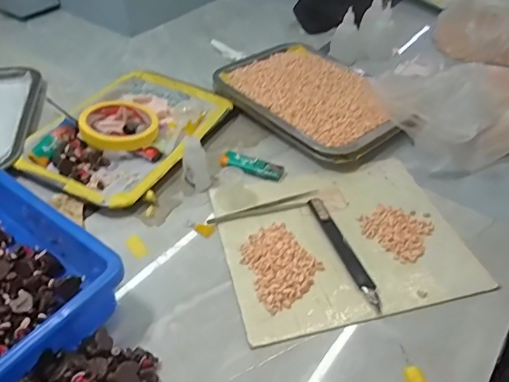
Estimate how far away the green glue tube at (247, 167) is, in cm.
52.8
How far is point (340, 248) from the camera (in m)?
0.431
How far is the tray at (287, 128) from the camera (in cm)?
61.0
